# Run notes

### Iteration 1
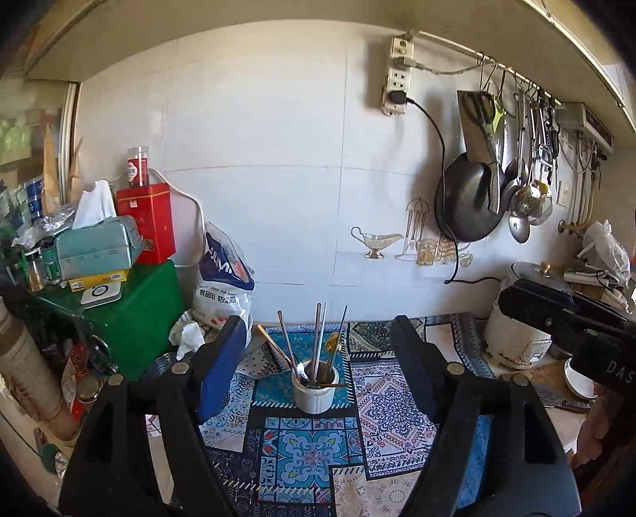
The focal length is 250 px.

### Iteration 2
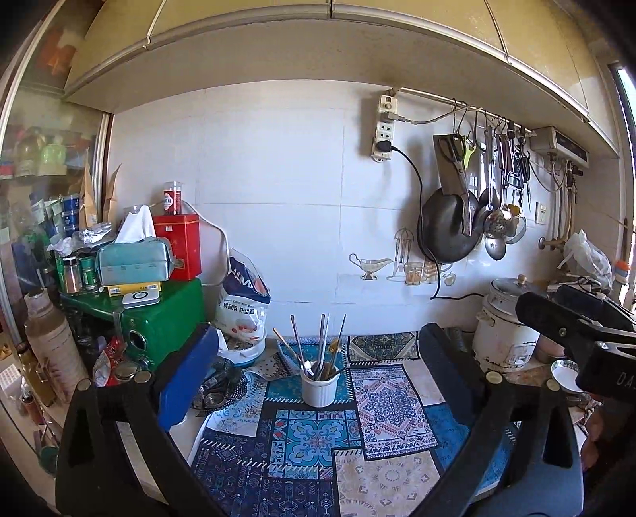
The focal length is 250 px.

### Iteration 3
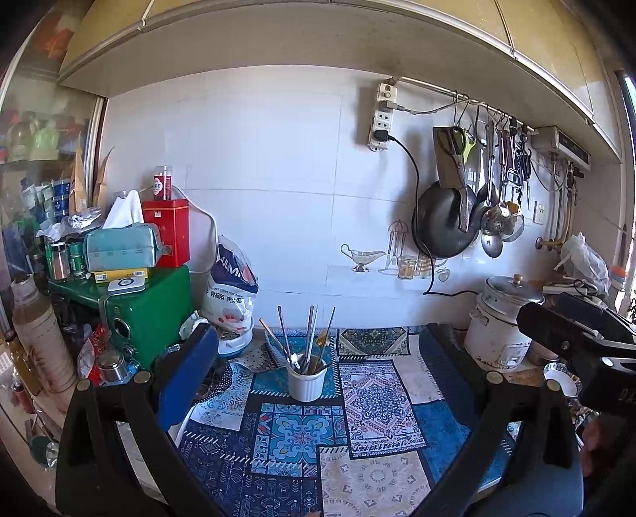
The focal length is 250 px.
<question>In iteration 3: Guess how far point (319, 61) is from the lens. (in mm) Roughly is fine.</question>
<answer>About 515 millimeters.</answer>
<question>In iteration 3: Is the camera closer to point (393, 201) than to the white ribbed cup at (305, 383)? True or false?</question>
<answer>false</answer>
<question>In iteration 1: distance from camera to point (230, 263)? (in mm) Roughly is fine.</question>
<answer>The camera is 484 millimeters from point (230, 263).</answer>
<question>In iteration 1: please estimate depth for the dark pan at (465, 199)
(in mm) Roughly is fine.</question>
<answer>466 millimeters.</answer>
